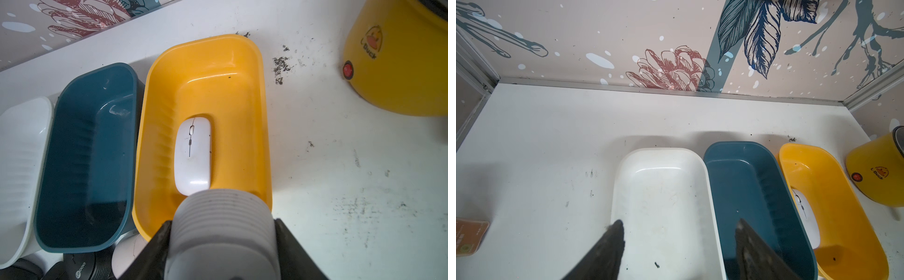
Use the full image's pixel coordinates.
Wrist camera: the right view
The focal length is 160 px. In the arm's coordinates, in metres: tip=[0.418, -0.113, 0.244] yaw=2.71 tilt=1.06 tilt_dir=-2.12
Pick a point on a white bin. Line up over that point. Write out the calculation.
White bin: at (662, 194)
Where the gripper would land: (652, 239)
Error right in the picture ≈ 0.013 m
Error up in the picture ≈ 0.074 m
Picture right, in the arm's axes = (cos(yaw), sin(yaw)) = (cos(2.71), sin(2.71)) = (-0.908, 0.418)
Picture up, in the arm's axes = (-sin(yaw), cos(yaw)) = (-0.418, -0.908)
Move = error right × picture right + error up × picture up = 0.013 × (-0.908, 0.418) + 0.074 × (-0.418, -0.908) = (-0.043, -0.062) m
Target = tip + move = (0.418, -0.113) + (-0.043, -0.062) = (0.375, -0.175) m
Length of the move = √((-0.043)² + (-0.062)²) = 0.075 m
Lined up already (within 0.02 m)? 0.075 ≥ 0.02, so no
